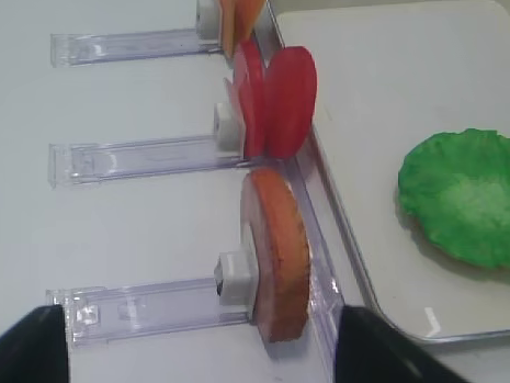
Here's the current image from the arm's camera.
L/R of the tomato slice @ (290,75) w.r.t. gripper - right
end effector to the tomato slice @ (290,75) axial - 26.8 cm
